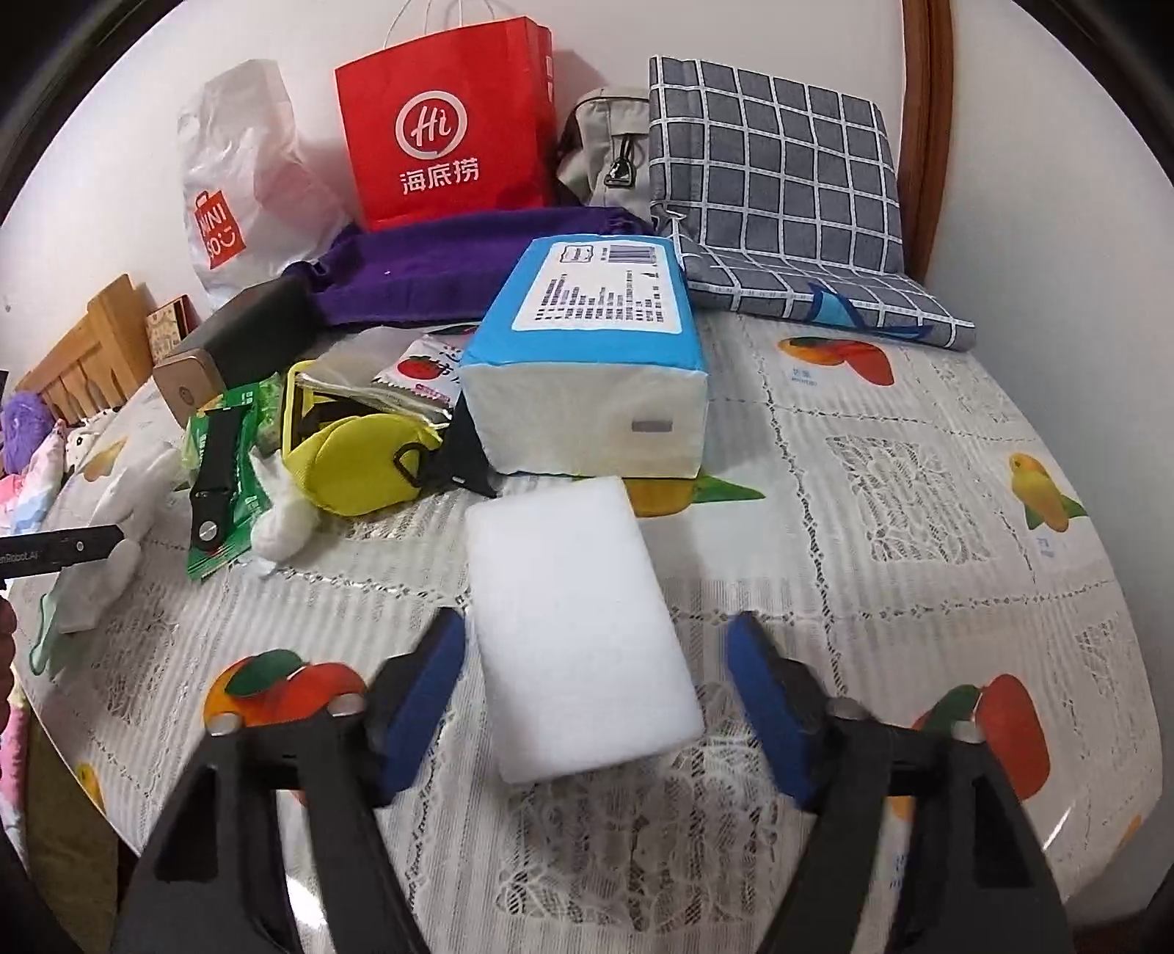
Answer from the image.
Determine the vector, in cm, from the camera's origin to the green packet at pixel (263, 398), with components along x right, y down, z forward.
(-19.6, -5.9, 20.9)
